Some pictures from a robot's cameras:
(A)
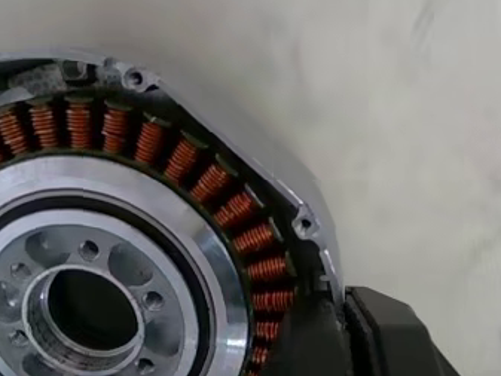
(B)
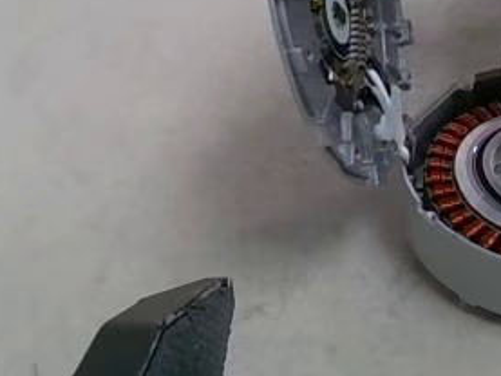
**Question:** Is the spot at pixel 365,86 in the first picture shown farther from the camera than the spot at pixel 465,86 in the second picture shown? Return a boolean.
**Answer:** False

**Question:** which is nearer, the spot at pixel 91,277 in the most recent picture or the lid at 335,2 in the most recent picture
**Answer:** The lid at 335,2 in the most recent picture

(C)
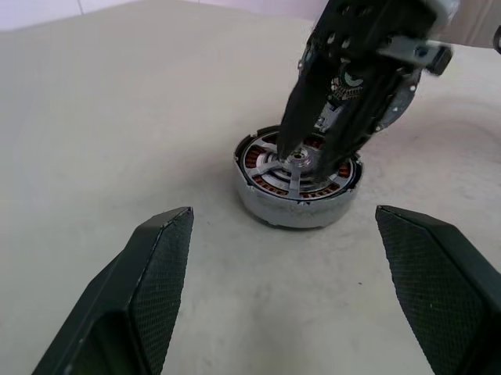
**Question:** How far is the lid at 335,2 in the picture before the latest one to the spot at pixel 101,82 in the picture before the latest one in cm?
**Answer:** ~13.4 centimeters

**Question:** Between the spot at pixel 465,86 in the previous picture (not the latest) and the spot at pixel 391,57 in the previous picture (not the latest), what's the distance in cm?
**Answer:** ~4.5 centimeters

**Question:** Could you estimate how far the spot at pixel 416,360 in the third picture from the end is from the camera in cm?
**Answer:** ~6.9 centimeters

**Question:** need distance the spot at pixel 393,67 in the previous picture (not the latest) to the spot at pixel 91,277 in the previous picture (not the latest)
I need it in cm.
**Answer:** ~10.5 centimeters

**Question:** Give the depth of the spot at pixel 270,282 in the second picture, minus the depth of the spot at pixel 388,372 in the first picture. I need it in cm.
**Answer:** 13.9 centimeters

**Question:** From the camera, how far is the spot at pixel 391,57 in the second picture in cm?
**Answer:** ~19.2 centimeters

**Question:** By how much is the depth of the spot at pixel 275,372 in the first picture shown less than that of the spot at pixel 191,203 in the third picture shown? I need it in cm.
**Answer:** 14.9 centimeters

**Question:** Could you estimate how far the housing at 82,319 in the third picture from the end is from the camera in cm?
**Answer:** ~11.2 centimeters

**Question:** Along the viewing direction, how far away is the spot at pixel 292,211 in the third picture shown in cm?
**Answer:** ~18.5 centimeters

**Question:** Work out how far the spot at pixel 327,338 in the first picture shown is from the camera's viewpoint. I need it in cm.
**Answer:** ~7.6 centimeters

